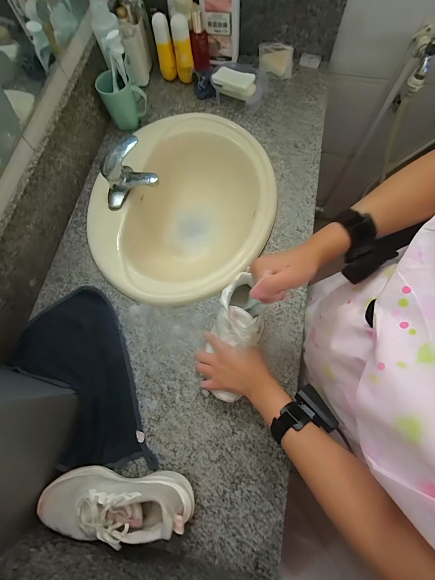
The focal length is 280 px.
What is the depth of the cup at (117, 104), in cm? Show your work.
Edges: (107, 70), (138, 128)
True size across the line of sight ~ 16.9 cm
Size in pixels = sqrt((138 - 107)**2 + (128 - 70)**2) = 66 px
Distance from the camera = focal length * true size / size in pixels = 280 * 16.9 / 66 = 71.7 cm
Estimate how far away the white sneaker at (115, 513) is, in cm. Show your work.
Edges: (37, 503), (192, 513)
True size across the line of sight ~ 25.8 cm
Size in pixels = sqrt((192 - 37)**2 + (513 - 503)**2) = 155 px
Distance from the camera = focal length * true size / size in pixels = 280 * 25.8 / 155 = 46.6 cm
